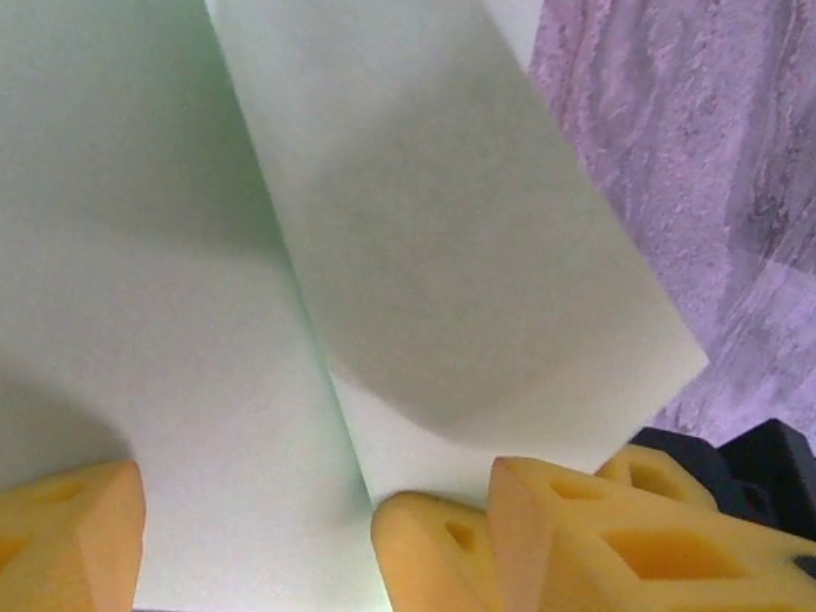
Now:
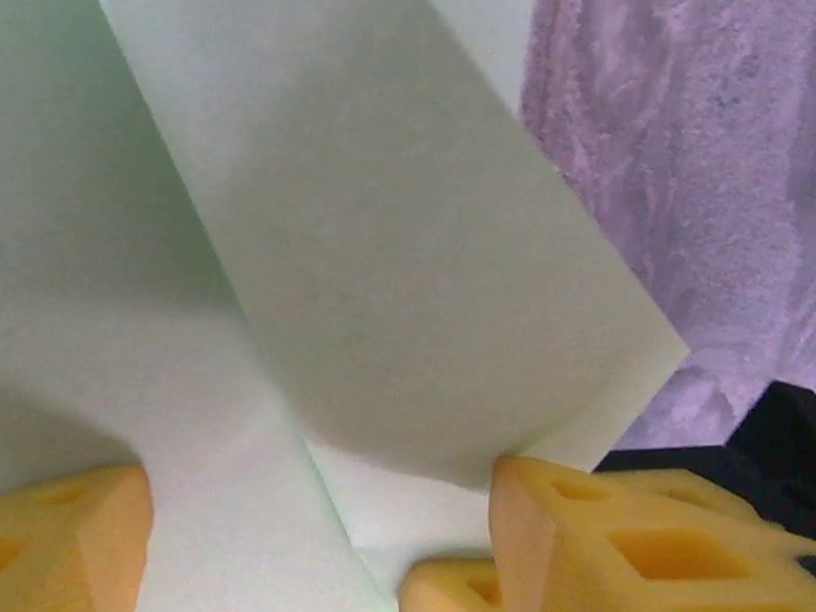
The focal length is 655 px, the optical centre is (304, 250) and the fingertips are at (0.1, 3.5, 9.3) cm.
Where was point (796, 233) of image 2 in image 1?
[728, 255]
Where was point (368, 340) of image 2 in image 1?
[422, 313]
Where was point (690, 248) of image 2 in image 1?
[651, 257]
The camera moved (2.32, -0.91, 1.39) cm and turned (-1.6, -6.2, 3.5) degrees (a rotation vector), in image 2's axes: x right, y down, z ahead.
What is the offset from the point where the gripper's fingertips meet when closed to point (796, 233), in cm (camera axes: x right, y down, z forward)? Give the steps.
Match in image 1: (728, 255)
Lens distortion: small
Corrected for the turn = (728, 255) rotated by (1.6, 6.2, -3.5) degrees = (836, 206)
Disparity in x = 836 - 796 = 40 px
Pixels from centre = 836 - 304 = 532 px
Depth = (focal length * move right - pixels from centre * move ahead) / disparity = (655 * 2.32 - 532 * 1.39) / 40 = (1519.6 - 739.48) / 40 = 780.12 / 40 = 19.5 cm
Right of the camera: about 14.9 cm
Down from the camera: about -0.5 cm
Offset = (right, down, depth) - fingertips = (14.9, -0.5, 19.5) - (0.1, 3.5, 9.3) = (14.8, -4.0, 10.2) cm
Would closing now pinch that exact spot? no
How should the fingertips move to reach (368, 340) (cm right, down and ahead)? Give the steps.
Match in image 1: (422, 313)
Lens distortion: small
Corrected for the turn = (422, 313) rotated by (1.6, 6.2, -3.5) degrees = (500, 286)
Disparity in x = 500 - 368 = 132 px
Pixels from centre = 500 - 304 = 196 px
Depth = (focal length * move right - pixels from centre * move ahead) / disparity = (655 * 2.32 - 196 * 1.39) / 132 = (1519.6 - 272.44) / 132 = 1247.16 / 132 = 9.4 cm
Right of the camera = (x - centre x) * depth / focal length = (368 - 304) * 9.4 / 655 = 0.9 cm
Down from the camera = (y - centre y) * depth / focal length = (340 - 250) * 9.4 / 655 = 1.3 cm
Offset = (right, down, depth) - fingertips = (0.9, 1.3, 9.4) - (0.1, 3.5, 9.3) = (0.8, -2.2, 0.1) cm
Would closing now pinch that exact spot? no
